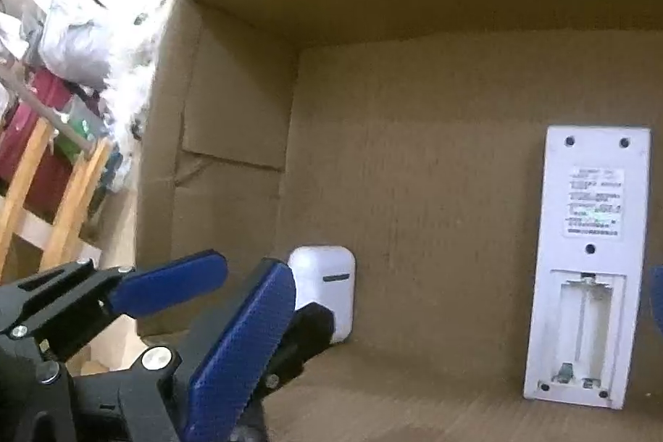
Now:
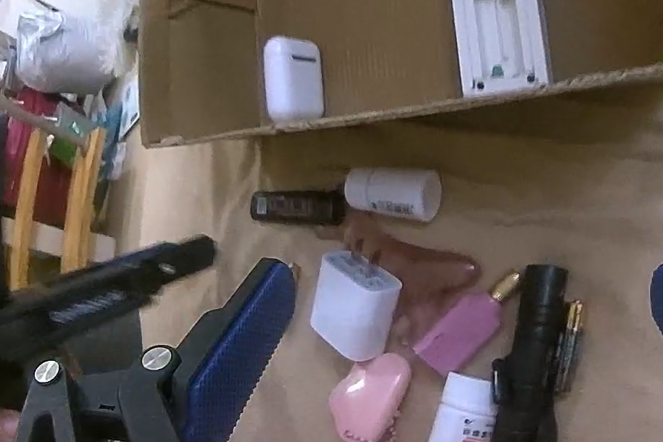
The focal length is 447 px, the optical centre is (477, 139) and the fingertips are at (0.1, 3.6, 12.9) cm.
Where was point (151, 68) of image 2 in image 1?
[148, 249]
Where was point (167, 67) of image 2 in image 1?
[167, 250]
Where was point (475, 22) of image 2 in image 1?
[556, 317]
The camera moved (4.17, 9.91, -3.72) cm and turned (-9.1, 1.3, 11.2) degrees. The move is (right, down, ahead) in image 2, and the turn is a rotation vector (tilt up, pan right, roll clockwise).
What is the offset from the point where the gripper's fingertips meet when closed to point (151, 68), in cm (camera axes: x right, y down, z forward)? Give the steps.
Match in image 1: (148, 249)
Lens distortion: too large to triangulate
Estimated depth ≈ 21.3 cm
Right of the camera ≈ -19.6 cm
Down from the camera ≈ -4.2 cm
Offset = (right, down, depth) − fingertips = (-19.6, -4.2, 21.3) − (0.1, 3.6, 12.9) = (-19.7, -7.8, 8.4) cm
Between the fingers? no
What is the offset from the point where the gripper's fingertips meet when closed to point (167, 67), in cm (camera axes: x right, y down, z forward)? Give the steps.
Match in image 1: (167, 250)
Lens distortion: too large to triangulate
Estimated depth ≈ 22.5 cm
Right of the camera ≈ -19.2 cm
Down from the camera ≈ -4.5 cm
Offset = (right, down, depth) − fingertips = (-19.2, -4.5, 22.5) − (0.1, 3.6, 12.9) = (-19.3, -8.1, 9.6) cm
Between the fingers? no
